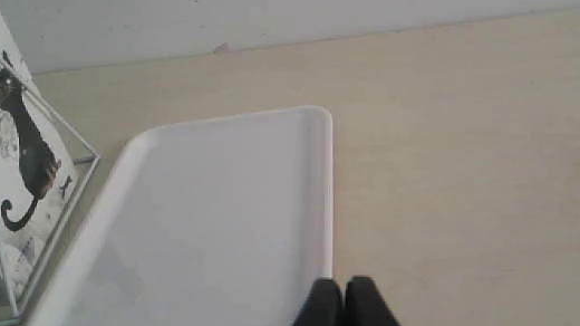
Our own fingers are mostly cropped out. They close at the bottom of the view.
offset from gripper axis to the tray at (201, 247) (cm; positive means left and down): (10, 12)
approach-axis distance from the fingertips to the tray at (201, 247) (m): 0.25
